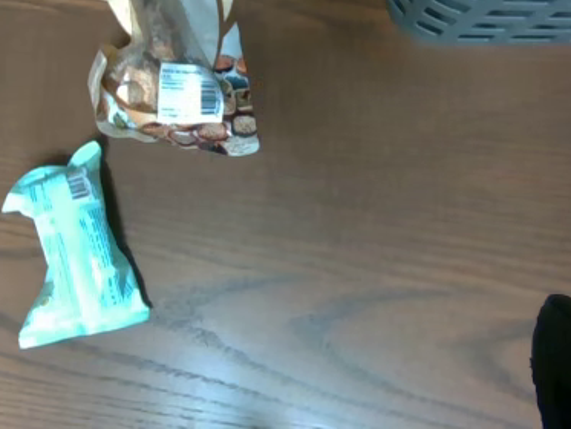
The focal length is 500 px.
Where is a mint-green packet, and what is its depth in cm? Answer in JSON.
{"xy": [89, 304], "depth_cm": 32.8}
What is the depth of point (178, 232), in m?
0.360
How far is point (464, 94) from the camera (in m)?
0.351
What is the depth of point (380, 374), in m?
0.334
